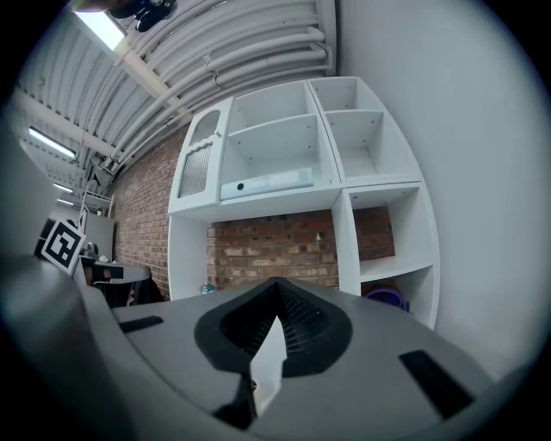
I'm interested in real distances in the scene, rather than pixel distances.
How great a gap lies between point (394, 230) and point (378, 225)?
88 millimetres

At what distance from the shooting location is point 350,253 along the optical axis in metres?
0.334

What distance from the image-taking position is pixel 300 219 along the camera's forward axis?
0.691 meters

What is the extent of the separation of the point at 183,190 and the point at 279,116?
70.3 cm

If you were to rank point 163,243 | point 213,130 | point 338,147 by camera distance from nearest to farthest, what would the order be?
point 213,130 → point 338,147 → point 163,243

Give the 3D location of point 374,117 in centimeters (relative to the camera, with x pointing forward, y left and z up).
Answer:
(40.0, -41.9, 41.9)

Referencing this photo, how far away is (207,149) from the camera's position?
20.45 inches

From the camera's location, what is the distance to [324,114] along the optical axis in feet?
1.386

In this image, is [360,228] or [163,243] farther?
[163,243]

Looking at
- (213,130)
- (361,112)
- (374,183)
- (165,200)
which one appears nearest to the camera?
(374,183)

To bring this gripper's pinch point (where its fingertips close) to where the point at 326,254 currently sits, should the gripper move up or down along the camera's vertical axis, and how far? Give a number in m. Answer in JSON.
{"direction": "down", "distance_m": 0.146}

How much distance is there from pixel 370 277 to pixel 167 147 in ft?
7.181

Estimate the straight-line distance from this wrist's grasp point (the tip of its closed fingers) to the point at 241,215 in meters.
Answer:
0.540

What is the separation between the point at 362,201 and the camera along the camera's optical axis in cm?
42.4

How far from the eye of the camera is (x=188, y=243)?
589 mm

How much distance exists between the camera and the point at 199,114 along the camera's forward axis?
0.634 metres

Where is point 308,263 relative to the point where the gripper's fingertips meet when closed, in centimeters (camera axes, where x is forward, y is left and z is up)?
(52.9, -16.8, -19.6)

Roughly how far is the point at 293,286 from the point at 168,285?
4.217 ft

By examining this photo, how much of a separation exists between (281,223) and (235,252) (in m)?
0.327

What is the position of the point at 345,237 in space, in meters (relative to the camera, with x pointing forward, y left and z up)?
(0.378, -0.214, -0.069)

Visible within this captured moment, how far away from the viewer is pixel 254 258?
704 mm

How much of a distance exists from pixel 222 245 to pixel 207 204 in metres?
0.407

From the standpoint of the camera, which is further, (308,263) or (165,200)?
(165,200)

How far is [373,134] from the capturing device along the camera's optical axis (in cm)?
49.1

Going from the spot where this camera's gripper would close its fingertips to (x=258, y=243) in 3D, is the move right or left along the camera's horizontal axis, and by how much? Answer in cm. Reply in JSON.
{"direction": "left", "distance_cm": 9.6}

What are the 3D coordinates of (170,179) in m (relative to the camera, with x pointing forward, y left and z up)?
(1.070, 1.063, 0.358)
